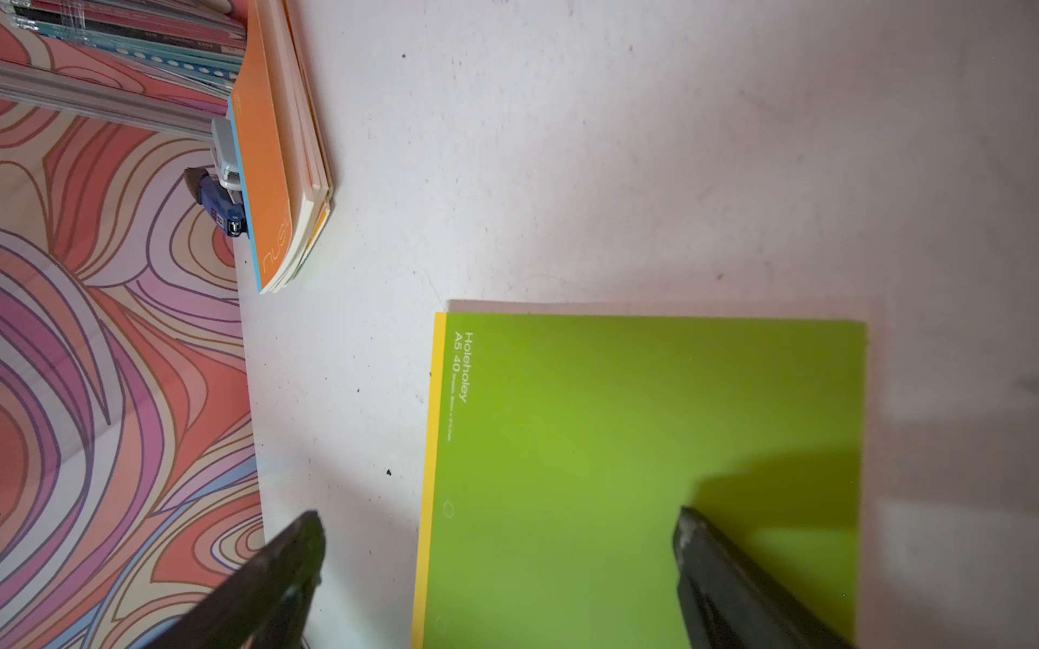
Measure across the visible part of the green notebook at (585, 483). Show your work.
Real size ≈ 15.5 cm
Opposite edges: (424, 480), (858, 489)
Apparent size = sqrt((858 - 424)^2 + (489 - 480)^2) = 434 px
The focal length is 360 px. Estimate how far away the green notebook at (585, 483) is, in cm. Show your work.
Depth = focal length * real size / apparent size = 360 * 15.5 / 434 = 12.9 cm
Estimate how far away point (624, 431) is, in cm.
11.5
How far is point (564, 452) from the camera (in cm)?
12.9
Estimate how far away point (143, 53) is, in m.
0.407
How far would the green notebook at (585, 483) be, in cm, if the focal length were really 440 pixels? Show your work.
Depth = focal length * real size / apparent size = 440 * 15.5 / 434 = 15.7 cm
